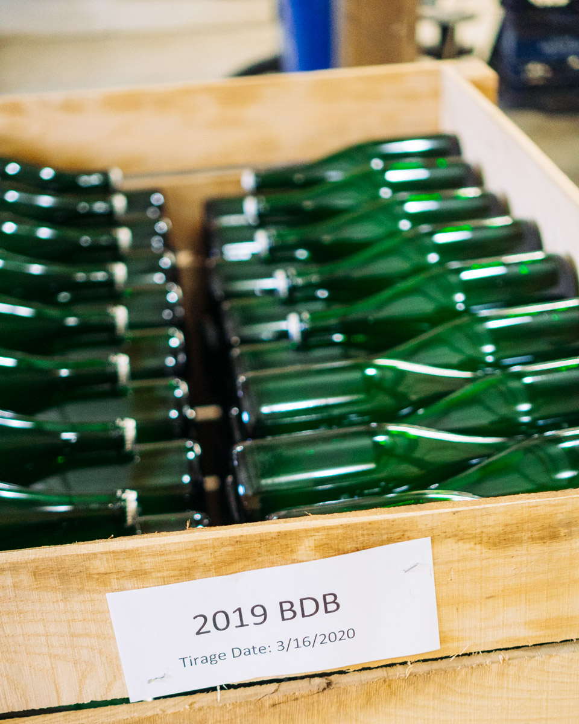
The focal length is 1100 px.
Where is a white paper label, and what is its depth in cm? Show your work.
Location: (277, 619)
Opposite edges: (120, 648), (433, 593)
Span in the image = sqrt((433 - 120)^2 + (648 - 593)^2) = 318 px
Actual span ≈ 25.6 cm
Depth = focal length * actual span / span in the image = 1100 * 25.6 / 318 = 88.6 cm
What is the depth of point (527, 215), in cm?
132.5
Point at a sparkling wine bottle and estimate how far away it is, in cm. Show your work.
Location: (348, 463)
Opposite edges: (229, 482), (511, 441)
Span in the image = sqrt((511 - 229)^2 + (482 - 441)^2) = 285 px
Actual span ≈ 26.2 cm
Depth = focal length * actual span / span in the image = 1100 * 26.2 / 285 = 101.1 cm
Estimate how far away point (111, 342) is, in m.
1.22
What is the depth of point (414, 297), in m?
1.24
